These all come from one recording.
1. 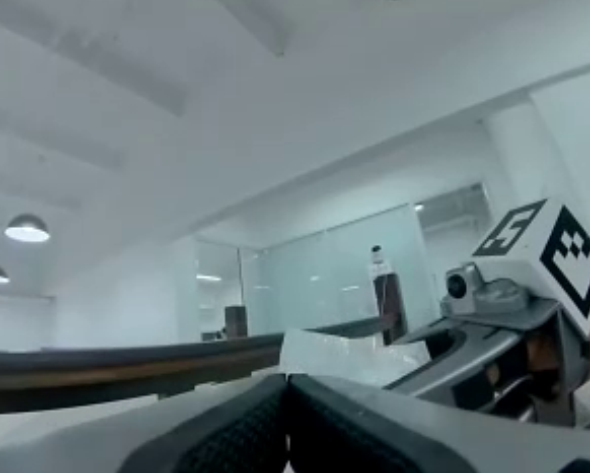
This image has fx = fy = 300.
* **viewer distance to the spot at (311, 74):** 2.76 m
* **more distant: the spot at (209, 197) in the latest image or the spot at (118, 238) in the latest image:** the spot at (118, 238) in the latest image
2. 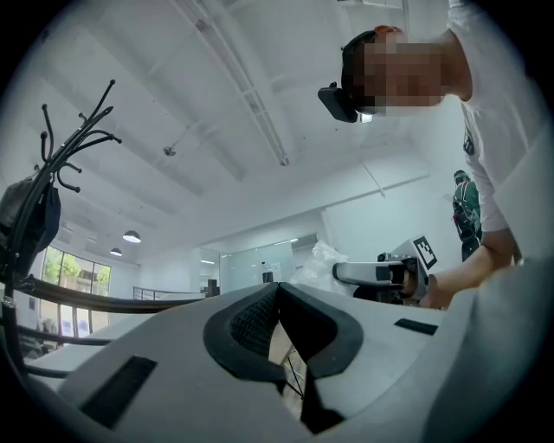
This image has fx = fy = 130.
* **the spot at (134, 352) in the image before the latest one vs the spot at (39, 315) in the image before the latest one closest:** the spot at (134, 352) in the image before the latest one
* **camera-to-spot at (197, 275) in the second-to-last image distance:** 4.25 m
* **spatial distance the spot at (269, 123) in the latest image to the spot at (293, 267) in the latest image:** 4.19 m
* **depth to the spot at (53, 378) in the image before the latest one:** 0.34 m
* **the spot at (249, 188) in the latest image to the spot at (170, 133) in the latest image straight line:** 2.26 m
